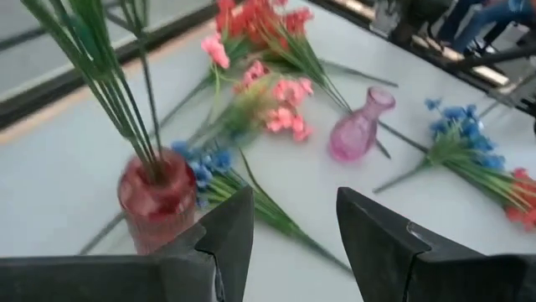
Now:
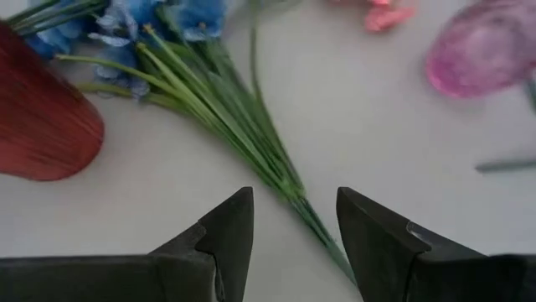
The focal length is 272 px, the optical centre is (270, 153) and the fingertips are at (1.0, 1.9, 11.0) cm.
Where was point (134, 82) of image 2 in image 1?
[202, 200]
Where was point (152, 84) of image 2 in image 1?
[209, 198]
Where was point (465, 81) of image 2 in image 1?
[349, 153]
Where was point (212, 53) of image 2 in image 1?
[231, 175]
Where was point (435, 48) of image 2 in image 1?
[330, 142]
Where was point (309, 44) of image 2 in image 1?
[272, 156]
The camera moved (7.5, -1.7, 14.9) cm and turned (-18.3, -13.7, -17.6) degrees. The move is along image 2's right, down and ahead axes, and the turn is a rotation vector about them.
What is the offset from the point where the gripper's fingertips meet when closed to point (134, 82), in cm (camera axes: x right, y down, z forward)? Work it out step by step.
In image 1: (202, 200)
Lens distortion: small
With the camera's turn undone = (202, 200) rotated by (18.3, 13.7, 17.6) degrees = (270, 101)
Shift in x = 270 - 134 = 136 px
Pixels from centre = 270 - 270 = 0 px
Depth = (focal length * move right - pixels from centre * move ahead) / shift = (272 * 7.5 - 0 * 14.9) / 136 = (2040 - 0) / 136 = 2040 / 136 = 15.0 cm
Right of the camera = (x - centre x) * depth / focal length = (134 - 270) * 15.0 / 272 = -7.5 cm
Down from the camera = (y - centre y) * depth / focal length = (82 - 153) * 15.0 / 272 = -3.9 cm
Offset = (right, down, depth) - fingertips = (-7.5, -3.9, 15.0) - (1.0, 1.9, 11.0) = (-8.5, -5.8, 4.0) cm
Would closing now pinch that exact spot? no
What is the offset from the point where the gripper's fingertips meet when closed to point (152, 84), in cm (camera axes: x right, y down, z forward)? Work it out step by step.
In image 1: (209, 198)
Lens distortion: small
With the camera's turn undone = (209, 198) rotated by (18.3, 13.7, 17.6) degrees = (277, 101)
Shift in x = 277 - 152 = 125 px
Pixels from centre = 277 - 270 = 7 px
Depth = (focal length * move right - pixels from centre * move ahead) / shift = (272 * 7.5 - 7 * 14.9) / 125 = (2040 - 104.3) / 125 = 1935.7 / 125 = 15.5 cm
Right of the camera = (x - centre x) * depth / focal length = (152 - 270) * 15.5 / 272 = -6.7 cm
Down from the camera = (y - centre y) * depth / focal length = (84 - 153) * 15.5 / 272 = -3.9 cm
Offset = (right, down, depth) - fingertips = (-6.7, -3.9, 15.5) - (1.0, 1.9, 11.0) = (-7.7, -5.8, 4.5) cm
Would closing now pinch that exact spot? no
